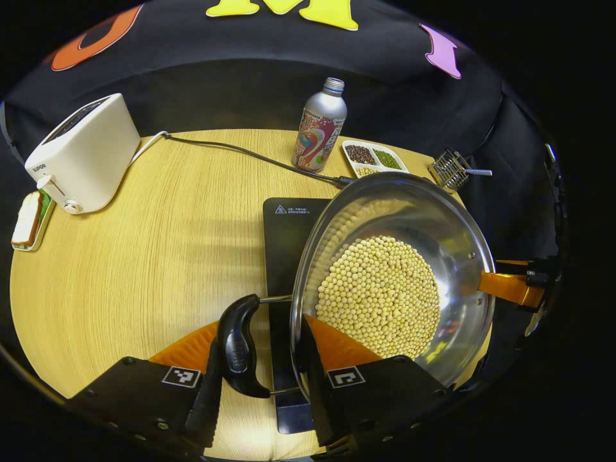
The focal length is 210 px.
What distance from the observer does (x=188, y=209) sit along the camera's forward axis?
0.253m

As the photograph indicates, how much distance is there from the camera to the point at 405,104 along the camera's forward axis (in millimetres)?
434

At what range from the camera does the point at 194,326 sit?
0.594ft

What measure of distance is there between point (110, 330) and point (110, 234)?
0.159 meters

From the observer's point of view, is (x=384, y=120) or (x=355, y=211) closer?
(x=355, y=211)

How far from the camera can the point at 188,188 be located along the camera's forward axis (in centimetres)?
27.0

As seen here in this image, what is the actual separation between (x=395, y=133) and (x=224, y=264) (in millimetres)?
625

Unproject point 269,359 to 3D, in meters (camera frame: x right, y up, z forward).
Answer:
(-0.032, -0.151, 0.170)

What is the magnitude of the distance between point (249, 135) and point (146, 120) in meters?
0.247

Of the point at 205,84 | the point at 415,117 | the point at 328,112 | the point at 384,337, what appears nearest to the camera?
the point at 384,337

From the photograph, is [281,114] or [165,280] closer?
[165,280]

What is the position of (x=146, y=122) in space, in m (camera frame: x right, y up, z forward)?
(-0.336, 0.279, 0.285)

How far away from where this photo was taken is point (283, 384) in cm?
14.2

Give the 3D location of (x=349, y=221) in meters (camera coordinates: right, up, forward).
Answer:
(0.039, 0.010, 0.189)

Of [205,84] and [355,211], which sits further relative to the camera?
[205,84]

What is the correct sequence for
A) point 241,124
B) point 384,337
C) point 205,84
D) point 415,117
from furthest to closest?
point 415,117 → point 241,124 → point 205,84 → point 384,337

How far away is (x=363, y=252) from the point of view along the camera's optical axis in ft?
0.691

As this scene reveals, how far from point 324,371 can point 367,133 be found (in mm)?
610

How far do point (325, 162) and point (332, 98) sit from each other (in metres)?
0.129

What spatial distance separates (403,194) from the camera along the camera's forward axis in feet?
0.618

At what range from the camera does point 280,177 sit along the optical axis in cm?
32.4

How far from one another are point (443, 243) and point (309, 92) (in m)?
0.417

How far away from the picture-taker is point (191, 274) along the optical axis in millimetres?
212
